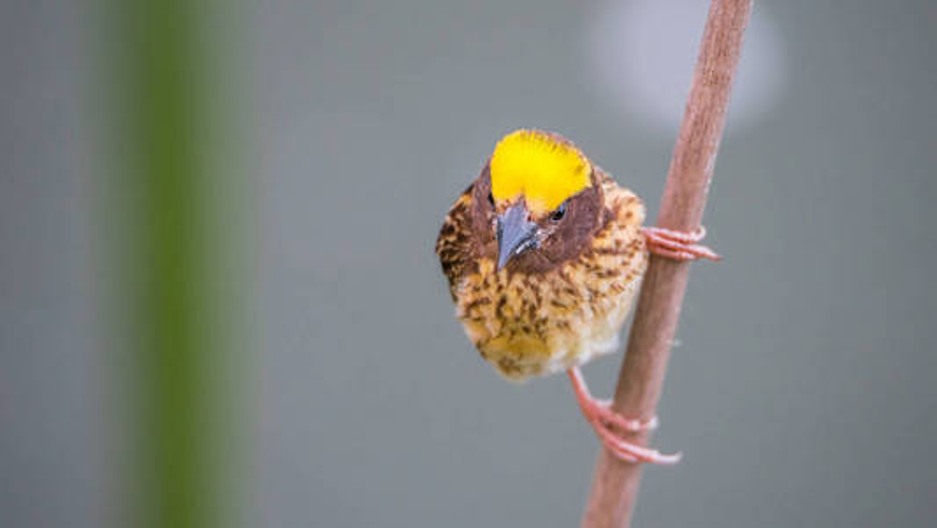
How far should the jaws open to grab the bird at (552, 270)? 0.057 m wide.
